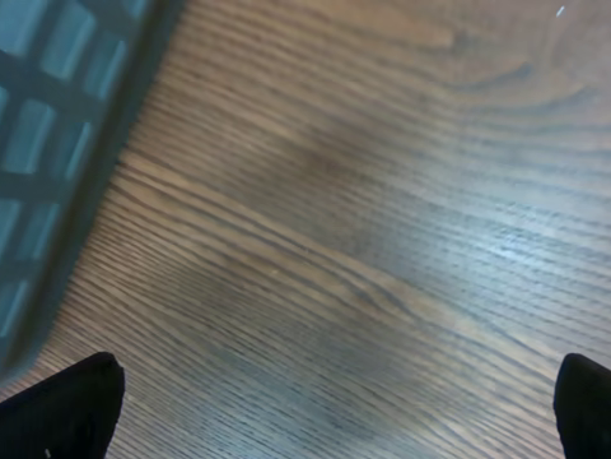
For this photo, is pixel (603, 347) or pixel (98, 427) closer to the camera? Format: JSON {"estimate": "pixel (98, 427)"}
Need to know how much deeper pixel (173, 320) is than pixel (536, 139). Answer in inches. Round it. Format: JSON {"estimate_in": 1}
Next, the distance between pixel (603, 347) and pixel (173, 320). Answer in inches. Round it. Format: JSON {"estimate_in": 8}
depth from camera for pixel (327, 28)
Answer in inches. Round it. Format: JSON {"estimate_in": 8}
distance from camera to pixel (457, 337) (inches)? Round it. Format: JSON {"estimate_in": 8}
How much distance separates the camera from pixel (247, 300) (inches)? Round it. Format: JSON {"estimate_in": 8}
